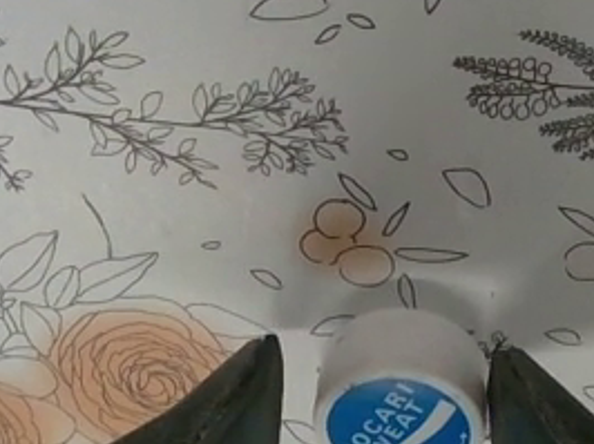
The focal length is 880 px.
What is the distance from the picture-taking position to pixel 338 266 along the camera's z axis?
0.487 ft

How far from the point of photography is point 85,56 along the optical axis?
0.136 m

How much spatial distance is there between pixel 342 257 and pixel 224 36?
0.041 metres

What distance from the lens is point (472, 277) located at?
145 millimetres

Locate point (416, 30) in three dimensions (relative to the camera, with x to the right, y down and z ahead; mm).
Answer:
(17, -27, 125)

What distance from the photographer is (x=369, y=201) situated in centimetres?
14.1

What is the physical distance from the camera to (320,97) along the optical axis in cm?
13.3

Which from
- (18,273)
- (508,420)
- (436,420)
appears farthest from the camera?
(18,273)

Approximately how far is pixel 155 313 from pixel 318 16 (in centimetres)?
6.4

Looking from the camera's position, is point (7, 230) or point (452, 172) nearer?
point (452, 172)

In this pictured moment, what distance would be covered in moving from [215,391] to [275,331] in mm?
41

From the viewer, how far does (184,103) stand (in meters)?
0.137

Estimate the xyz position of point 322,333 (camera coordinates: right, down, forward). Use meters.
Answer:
(0.005, 0.020, 0.157)

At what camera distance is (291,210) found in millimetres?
144

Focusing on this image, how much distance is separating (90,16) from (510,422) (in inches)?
3.30

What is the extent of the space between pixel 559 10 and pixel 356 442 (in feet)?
0.248

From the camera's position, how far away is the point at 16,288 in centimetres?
16.3

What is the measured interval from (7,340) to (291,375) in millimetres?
54

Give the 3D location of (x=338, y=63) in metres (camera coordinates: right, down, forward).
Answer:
(0.006, -0.023, 0.130)

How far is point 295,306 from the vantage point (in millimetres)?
155

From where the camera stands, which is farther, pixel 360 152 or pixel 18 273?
pixel 18 273

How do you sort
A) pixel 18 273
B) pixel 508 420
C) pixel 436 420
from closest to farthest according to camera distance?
pixel 508 420, pixel 436 420, pixel 18 273
